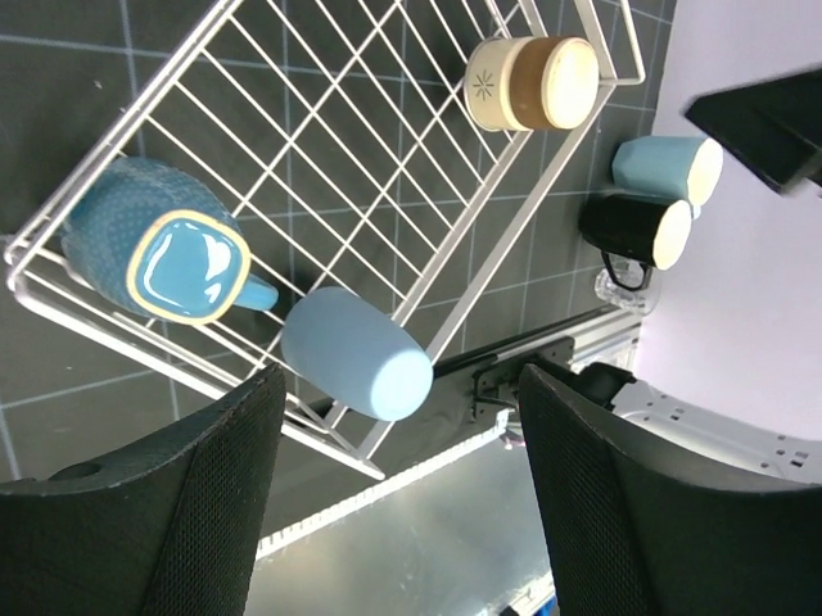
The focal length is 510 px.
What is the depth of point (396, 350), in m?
0.321
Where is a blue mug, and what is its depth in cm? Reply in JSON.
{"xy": [152, 240], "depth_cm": 20.9}
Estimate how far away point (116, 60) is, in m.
0.304
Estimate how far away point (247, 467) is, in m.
0.110
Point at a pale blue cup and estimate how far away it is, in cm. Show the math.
Pixel: (341, 343)
Edge pixels: (331, 395), (384, 315)
Apparent size = √((384 − 331)² + (395 − 315)²) = 96 px
Real size ≈ 6.6 cm
Depth = focal length × real size / apparent size = 510 × 6.6 / 96 = 35.1 cm
